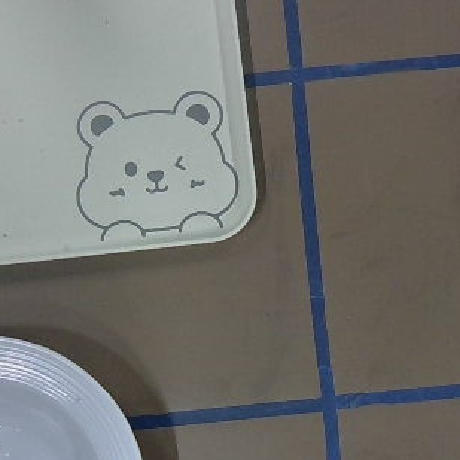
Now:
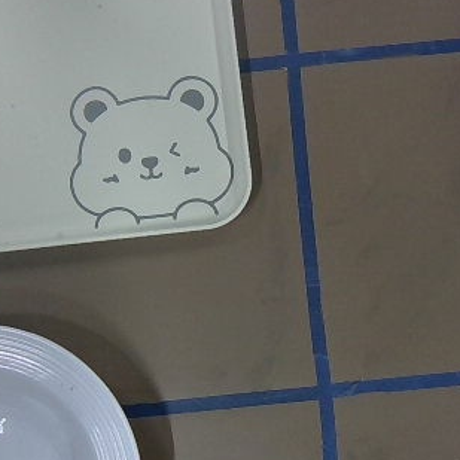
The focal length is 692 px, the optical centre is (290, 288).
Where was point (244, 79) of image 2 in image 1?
[249, 94]
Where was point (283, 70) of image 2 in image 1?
[288, 85]
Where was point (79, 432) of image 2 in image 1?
[84, 443]
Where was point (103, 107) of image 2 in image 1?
[109, 122]
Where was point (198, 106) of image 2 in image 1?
[204, 120]
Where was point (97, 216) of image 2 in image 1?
[103, 229]
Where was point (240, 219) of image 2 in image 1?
[244, 232]
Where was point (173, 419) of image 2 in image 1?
[177, 430]
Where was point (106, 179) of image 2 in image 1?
[112, 192]
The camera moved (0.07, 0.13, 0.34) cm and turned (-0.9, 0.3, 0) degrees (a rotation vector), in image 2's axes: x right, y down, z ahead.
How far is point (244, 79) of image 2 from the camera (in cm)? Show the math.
Same point in image 1: (249, 94)
Lens distortion: small
Corrected for the turn = (249, 94) rotated by (0.9, -0.3, 0) degrees = (245, 82)
Shift in y = 82 - 79 = 3 px, too small to triangulate
Depth by eye ≈ 49.6 cm
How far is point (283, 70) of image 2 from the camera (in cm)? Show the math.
Same point in image 1: (288, 85)
Lens distortion: small
Corrected for the turn = (288, 85) rotated by (0.9, -0.3, 0) degrees = (284, 73)
Shift in y = 73 - 70 = 3 px, too small to triangulate
Depth by eye ≈ 49.7 cm
